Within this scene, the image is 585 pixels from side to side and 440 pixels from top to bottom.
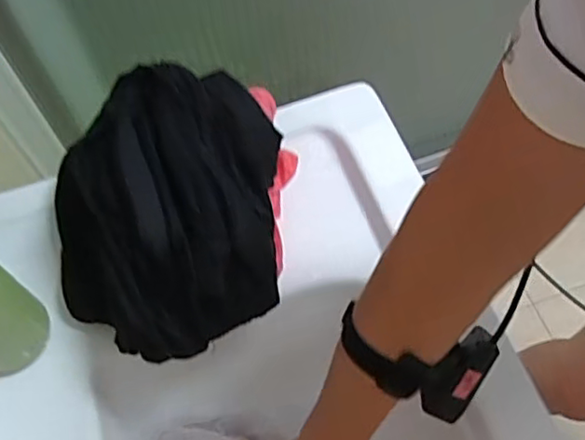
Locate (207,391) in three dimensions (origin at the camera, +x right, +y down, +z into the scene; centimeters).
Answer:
(-8.7, 17.5, 62.4)

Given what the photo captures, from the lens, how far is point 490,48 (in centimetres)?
127.4

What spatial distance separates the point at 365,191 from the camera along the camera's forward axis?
64.0 centimetres

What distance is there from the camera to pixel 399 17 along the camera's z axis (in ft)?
3.811

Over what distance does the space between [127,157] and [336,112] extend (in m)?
0.281

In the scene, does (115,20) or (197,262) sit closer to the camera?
(197,262)

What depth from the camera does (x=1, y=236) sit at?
61.8 centimetres

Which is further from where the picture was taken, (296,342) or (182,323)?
(296,342)

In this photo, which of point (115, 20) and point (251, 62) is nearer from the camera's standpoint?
point (115, 20)

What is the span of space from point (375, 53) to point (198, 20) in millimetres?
381

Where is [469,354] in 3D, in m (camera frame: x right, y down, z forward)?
(0.127, 0.097, 0.439)

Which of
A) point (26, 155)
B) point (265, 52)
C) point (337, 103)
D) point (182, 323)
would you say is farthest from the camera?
point (265, 52)

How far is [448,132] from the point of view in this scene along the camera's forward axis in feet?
4.794

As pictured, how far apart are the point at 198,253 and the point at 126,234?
0.056 metres

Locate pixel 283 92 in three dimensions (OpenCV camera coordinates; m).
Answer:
(-0.018, -0.255, 1.226)

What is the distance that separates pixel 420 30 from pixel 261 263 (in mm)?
839

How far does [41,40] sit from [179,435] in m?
0.611

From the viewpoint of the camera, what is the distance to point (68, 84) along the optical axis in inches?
37.76

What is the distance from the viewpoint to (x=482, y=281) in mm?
373

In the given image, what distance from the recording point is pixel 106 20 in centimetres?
93.3

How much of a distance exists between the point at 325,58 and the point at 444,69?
0.276 meters

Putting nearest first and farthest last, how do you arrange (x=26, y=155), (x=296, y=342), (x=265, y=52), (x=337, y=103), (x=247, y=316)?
1. (x=247, y=316)
2. (x=296, y=342)
3. (x=337, y=103)
4. (x=26, y=155)
5. (x=265, y=52)

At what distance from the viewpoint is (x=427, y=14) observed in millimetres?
1173
